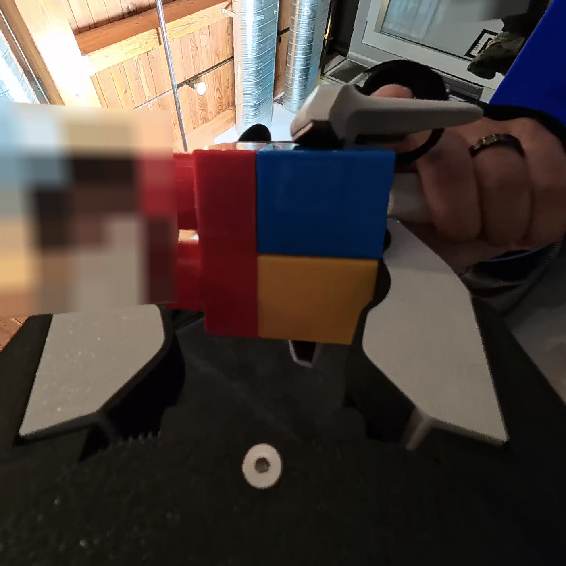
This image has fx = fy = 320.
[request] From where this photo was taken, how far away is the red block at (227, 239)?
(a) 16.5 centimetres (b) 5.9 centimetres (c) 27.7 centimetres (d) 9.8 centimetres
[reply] (d)
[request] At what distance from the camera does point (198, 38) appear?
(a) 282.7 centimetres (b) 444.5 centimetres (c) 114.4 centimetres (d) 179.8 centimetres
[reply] (a)
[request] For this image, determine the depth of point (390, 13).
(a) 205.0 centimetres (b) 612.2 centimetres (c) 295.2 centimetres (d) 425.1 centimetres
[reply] (d)
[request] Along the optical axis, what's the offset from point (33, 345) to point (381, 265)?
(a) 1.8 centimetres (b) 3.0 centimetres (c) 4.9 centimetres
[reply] (b)
